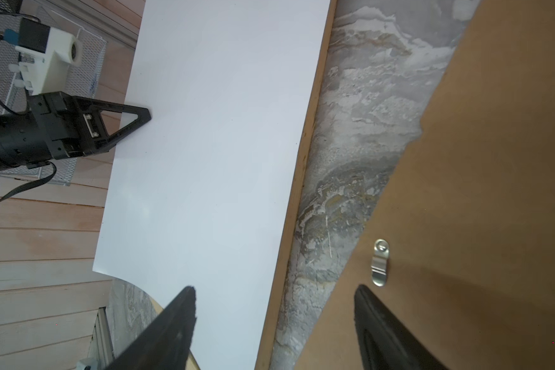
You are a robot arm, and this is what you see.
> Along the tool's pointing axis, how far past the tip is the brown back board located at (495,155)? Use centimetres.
The brown back board located at (495,155): 2.7 centimetres.
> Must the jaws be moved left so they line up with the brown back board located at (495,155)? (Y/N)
N
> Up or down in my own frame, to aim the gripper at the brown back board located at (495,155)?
It's up.
